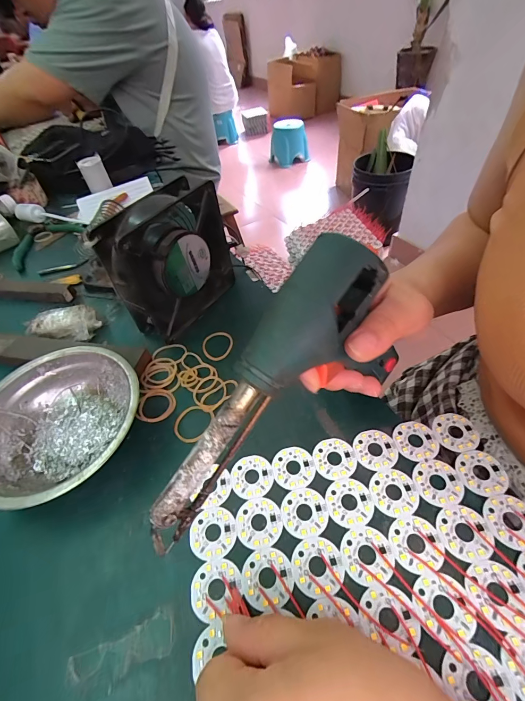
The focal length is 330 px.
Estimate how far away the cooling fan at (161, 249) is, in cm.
32.6
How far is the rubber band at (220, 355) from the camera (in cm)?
32.7
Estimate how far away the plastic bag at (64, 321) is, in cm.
35.2
